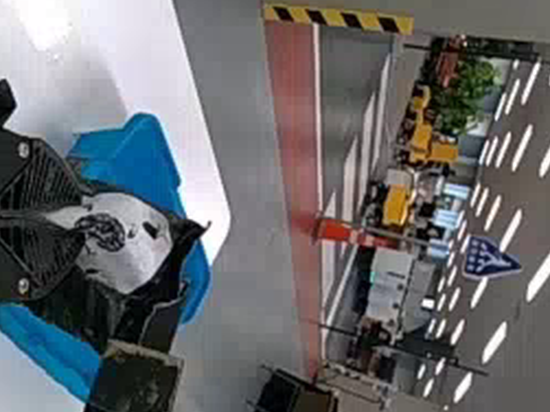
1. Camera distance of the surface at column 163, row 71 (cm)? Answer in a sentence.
The estimated depth of the surface at column 163, row 71 from the camera is 57.5 cm.
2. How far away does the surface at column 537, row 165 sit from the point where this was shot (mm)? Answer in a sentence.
The range from the camera to the surface at column 537, row 165 is 7632 mm.
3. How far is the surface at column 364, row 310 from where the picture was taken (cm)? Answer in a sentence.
Along the camera's viewing axis, the surface at column 364, row 310 is 952.6 cm out.
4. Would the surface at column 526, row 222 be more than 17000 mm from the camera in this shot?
no
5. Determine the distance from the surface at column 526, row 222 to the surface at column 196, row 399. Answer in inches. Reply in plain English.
Straight-line distance, the surface at column 526, row 222 to the surface at column 196, row 399: 240.2 in.
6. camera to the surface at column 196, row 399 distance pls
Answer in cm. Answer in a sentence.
The depth of the surface at column 196, row 399 is 325.9 cm.
